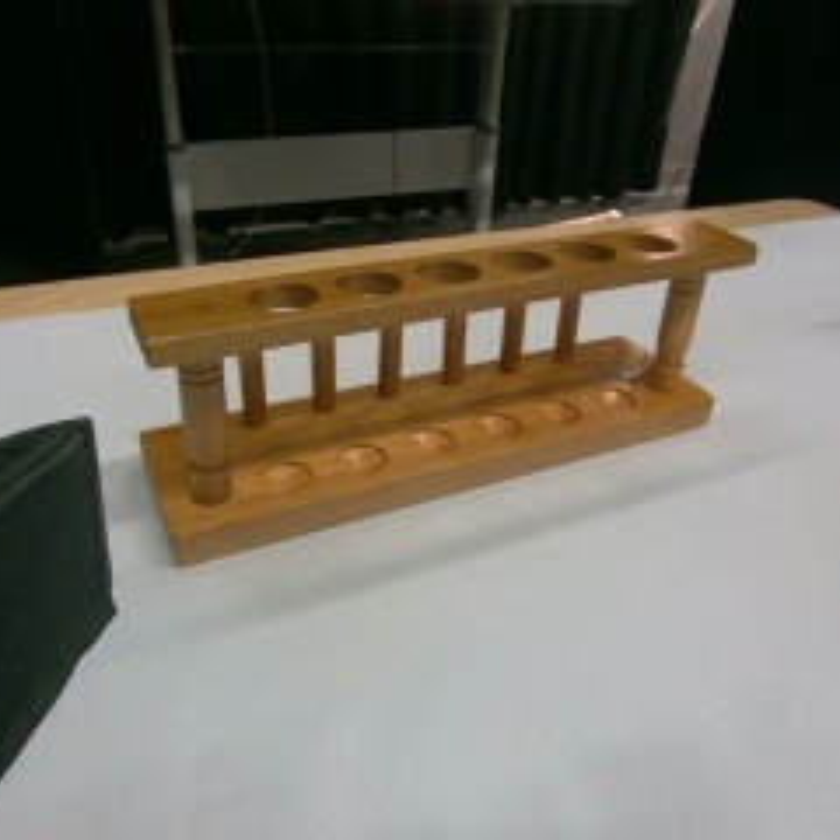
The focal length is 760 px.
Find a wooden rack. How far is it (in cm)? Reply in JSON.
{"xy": [267, 470], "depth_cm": 28.4}
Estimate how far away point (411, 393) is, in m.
0.332
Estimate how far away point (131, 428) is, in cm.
32.7
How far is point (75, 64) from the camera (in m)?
1.416
